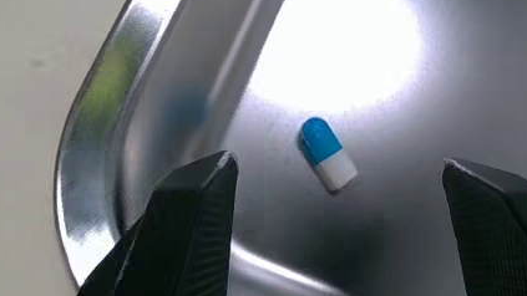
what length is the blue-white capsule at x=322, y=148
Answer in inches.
I'd say 0.7 in.

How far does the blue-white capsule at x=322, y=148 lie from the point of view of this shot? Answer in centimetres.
12.3 cm or so.

